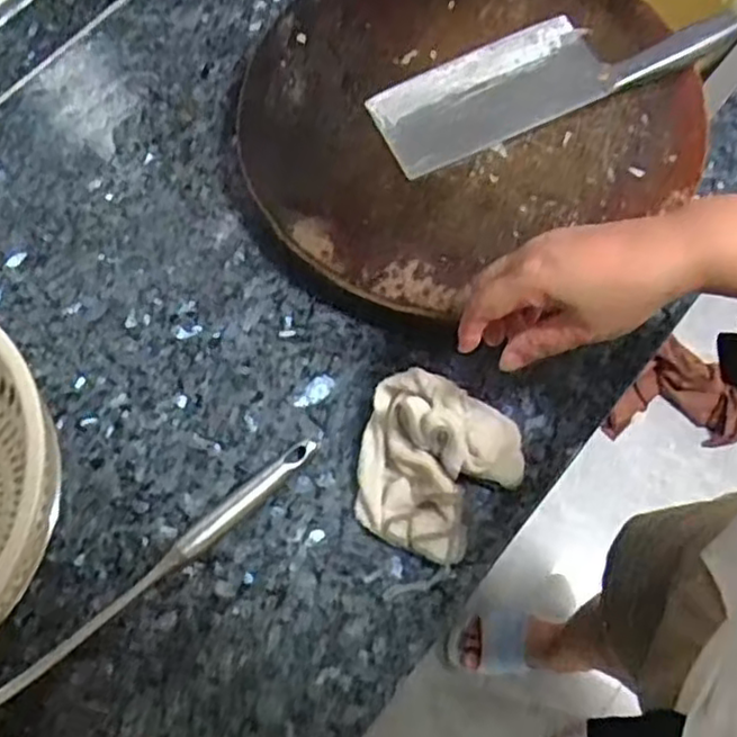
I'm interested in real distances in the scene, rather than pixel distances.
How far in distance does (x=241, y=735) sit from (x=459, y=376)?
11.52 inches

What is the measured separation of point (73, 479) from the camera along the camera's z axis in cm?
57.5

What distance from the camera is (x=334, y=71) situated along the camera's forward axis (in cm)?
64.3

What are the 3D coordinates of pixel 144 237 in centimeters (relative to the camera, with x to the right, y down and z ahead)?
(-18.9, -11.1, 64.2)

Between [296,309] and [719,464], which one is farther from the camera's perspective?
[719,464]

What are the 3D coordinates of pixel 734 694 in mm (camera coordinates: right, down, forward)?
(164, 147, 343)

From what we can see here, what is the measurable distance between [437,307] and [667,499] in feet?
3.324

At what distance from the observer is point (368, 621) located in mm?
531

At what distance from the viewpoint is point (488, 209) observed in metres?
0.578

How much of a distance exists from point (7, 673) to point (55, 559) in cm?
7.8

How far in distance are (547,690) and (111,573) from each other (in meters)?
0.932

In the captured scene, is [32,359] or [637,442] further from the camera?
[637,442]

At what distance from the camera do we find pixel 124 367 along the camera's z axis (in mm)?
602

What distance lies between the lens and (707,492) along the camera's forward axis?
1.378 meters

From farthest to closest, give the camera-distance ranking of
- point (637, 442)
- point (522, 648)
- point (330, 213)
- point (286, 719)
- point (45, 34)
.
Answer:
point (637, 442)
point (522, 648)
point (45, 34)
point (330, 213)
point (286, 719)

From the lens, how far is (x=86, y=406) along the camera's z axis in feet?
1.940

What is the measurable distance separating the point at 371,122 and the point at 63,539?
404mm

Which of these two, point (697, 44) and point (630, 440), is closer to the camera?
point (697, 44)

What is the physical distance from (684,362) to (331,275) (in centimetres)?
99.9

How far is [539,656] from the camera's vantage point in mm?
1259

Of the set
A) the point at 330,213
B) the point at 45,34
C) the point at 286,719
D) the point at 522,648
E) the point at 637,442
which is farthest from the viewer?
the point at 637,442

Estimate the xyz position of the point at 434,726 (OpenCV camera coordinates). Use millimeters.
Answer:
(115, 617, 1329)

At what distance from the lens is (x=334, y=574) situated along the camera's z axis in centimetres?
54.1
